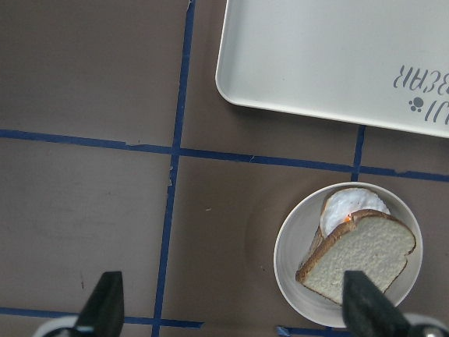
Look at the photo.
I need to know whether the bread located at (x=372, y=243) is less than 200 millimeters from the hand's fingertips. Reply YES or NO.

NO

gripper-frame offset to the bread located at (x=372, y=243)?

right: 198 millimeters, down: 91 millimeters, forward: 284 millimeters

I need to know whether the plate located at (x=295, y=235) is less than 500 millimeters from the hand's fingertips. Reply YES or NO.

YES

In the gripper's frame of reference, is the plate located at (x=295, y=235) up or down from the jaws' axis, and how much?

down: 93 millimeters

